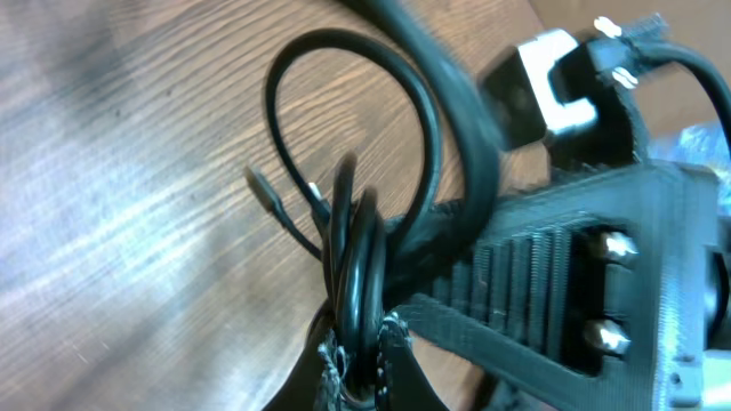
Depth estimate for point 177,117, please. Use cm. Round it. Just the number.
30
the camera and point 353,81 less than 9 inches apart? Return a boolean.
False
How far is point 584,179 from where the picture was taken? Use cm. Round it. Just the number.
9
